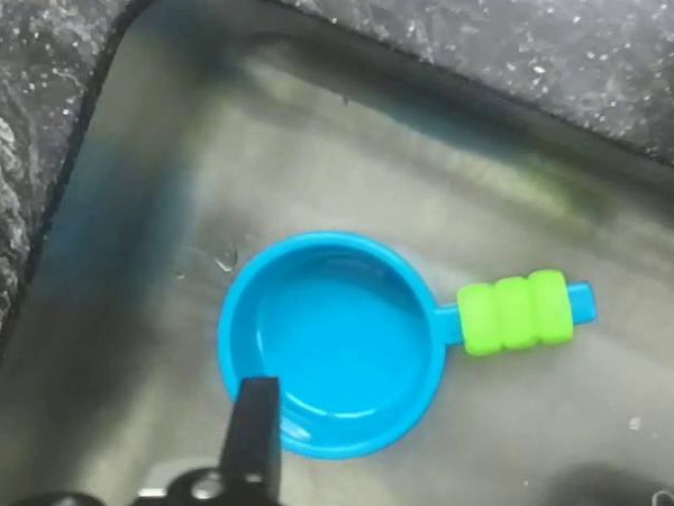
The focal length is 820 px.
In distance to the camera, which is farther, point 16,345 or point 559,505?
point 559,505

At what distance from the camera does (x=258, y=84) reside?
0.444 meters

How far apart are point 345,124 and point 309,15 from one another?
5.33 inches

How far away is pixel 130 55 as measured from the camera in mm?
344

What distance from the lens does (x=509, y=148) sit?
42.5 centimetres

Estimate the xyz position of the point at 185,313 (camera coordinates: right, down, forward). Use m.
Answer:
(-0.086, 0.034, 0.469)

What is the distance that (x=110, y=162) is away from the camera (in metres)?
0.377

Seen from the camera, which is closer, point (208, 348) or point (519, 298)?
point (519, 298)

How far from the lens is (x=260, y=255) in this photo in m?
0.417

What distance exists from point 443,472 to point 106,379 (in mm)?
201

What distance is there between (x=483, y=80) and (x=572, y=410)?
216mm

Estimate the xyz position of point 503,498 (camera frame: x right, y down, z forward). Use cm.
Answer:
(9.3, 13.7, 44.8)

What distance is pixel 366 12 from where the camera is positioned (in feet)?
1.004

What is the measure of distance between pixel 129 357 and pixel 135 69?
0.184m

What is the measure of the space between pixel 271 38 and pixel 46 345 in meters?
0.186

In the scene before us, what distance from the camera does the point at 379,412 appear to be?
44.5 centimetres

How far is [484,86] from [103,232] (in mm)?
201

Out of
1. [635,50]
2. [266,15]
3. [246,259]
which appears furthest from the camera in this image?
[246,259]

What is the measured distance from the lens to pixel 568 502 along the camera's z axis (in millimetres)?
442

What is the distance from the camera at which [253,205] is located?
45.9 cm

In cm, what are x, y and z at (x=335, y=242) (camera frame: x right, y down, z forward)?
(-0.1, -0.5, 40.6)

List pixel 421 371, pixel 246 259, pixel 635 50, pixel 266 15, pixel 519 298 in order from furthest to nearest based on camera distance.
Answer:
pixel 246 259, pixel 421 371, pixel 519 298, pixel 266 15, pixel 635 50

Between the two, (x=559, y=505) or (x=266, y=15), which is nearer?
(x=266, y=15)
